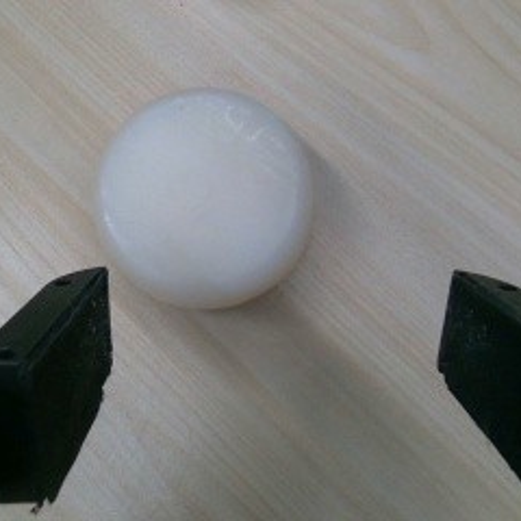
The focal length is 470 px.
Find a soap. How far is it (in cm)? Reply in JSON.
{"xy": [205, 198], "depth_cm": 13.3}
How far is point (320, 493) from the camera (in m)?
0.15
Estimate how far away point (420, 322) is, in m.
0.16
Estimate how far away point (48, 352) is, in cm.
7.0
